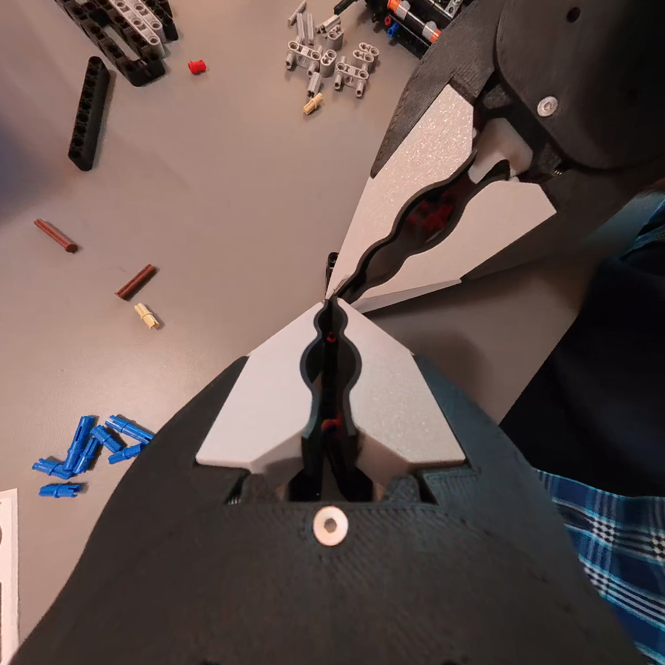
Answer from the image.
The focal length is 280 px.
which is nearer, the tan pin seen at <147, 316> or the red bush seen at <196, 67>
tan pin

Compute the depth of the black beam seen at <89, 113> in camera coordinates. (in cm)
15.9

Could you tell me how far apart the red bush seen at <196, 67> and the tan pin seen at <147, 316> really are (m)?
0.166

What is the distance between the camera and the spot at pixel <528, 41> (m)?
0.091

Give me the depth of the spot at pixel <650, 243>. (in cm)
20.0

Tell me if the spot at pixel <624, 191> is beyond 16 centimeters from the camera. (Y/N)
N

